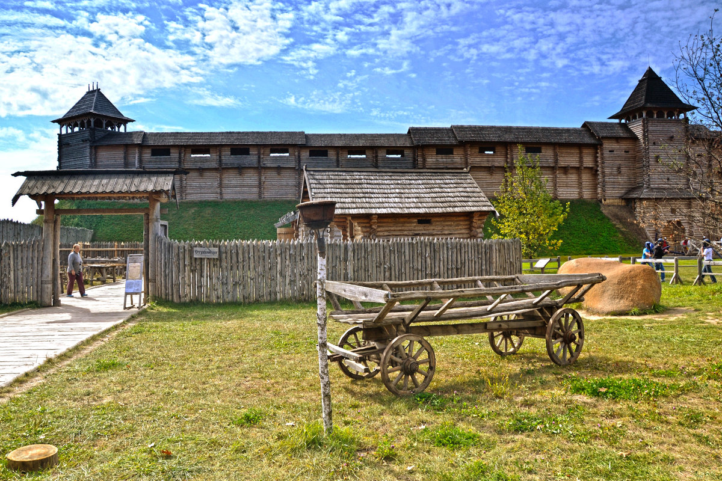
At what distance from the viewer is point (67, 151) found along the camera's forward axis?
34812 mm

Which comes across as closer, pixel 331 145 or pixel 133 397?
pixel 133 397

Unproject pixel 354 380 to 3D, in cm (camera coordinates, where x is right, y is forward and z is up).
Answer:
(-9, 575, -176)

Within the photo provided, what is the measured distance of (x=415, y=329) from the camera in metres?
5.61

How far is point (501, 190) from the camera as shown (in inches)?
1280

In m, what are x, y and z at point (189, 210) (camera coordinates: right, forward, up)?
(-12.14, 32.41, 2.15)

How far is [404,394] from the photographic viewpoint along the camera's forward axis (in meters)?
5.05

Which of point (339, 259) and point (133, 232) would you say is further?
point (133, 232)

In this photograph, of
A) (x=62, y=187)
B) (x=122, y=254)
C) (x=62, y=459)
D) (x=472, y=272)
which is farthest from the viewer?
(x=122, y=254)

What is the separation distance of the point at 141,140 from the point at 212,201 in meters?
6.65

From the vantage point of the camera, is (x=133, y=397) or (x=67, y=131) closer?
(x=133, y=397)

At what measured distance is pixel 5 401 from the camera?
193 inches

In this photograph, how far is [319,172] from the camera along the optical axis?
17859 millimetres

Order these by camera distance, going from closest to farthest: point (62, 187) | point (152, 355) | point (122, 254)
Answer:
point (152, 355), point (62, 187), point (122, 254)

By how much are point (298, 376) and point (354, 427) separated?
181cm

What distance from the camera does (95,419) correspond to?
439cm

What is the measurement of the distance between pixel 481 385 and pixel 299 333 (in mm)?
4159

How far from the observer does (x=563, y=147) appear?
3675 centimetres

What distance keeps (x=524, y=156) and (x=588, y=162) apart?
593 cm

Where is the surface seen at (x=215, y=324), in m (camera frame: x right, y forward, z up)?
(-3.09, 9.71, -1.79)

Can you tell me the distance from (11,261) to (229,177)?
2330 centimetres

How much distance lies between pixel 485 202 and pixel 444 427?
14336mm

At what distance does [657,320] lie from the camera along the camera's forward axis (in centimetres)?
975
